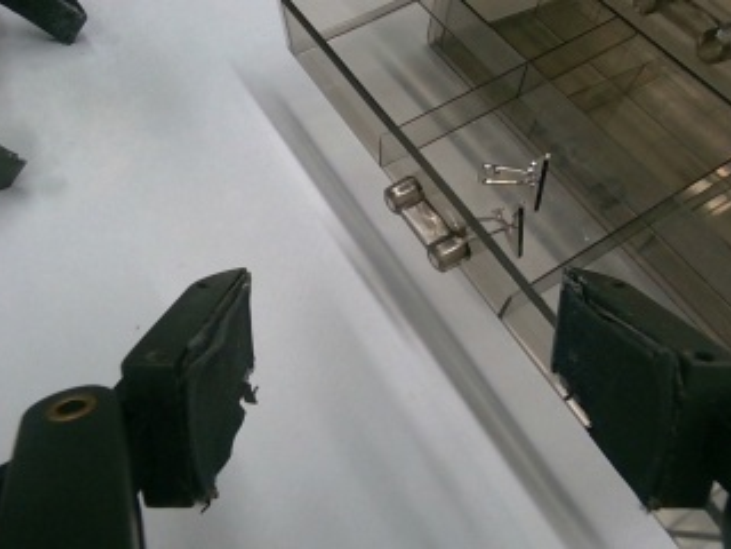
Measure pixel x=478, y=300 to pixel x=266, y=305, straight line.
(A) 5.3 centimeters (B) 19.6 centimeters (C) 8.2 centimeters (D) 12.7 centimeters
C
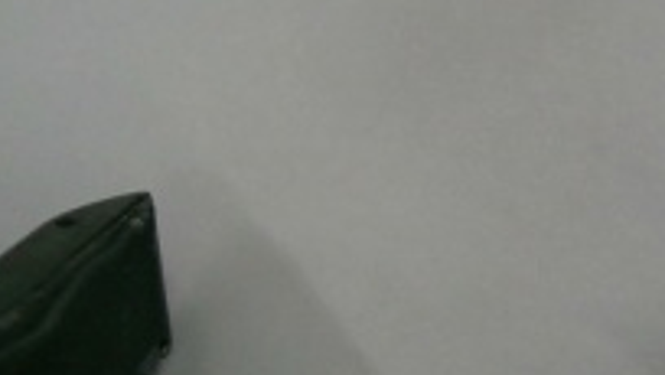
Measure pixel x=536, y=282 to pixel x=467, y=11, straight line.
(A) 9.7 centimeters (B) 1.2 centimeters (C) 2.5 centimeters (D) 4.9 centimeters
D
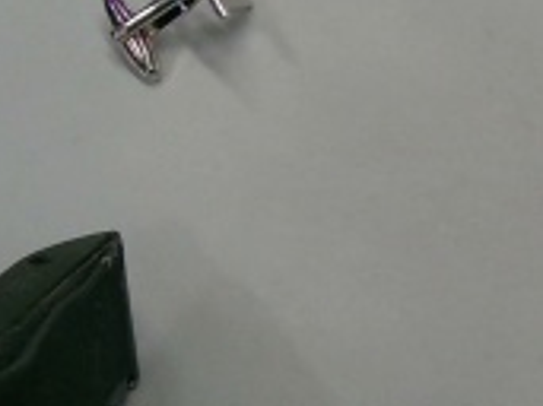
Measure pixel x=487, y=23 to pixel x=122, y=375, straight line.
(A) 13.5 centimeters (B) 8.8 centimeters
B
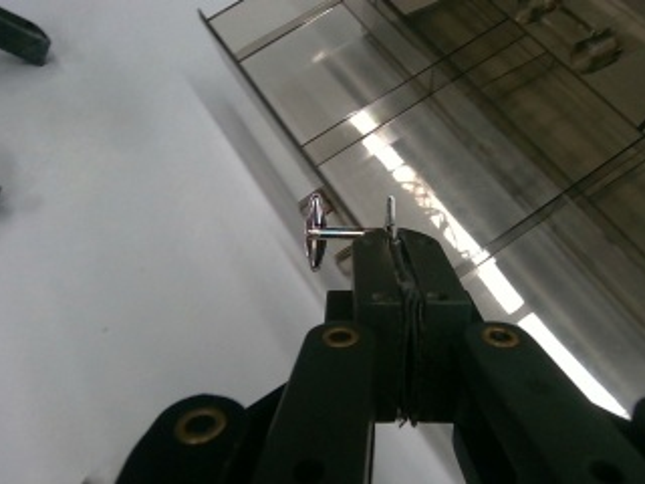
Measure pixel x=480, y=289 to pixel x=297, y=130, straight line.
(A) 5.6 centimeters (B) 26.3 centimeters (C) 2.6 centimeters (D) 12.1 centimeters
D
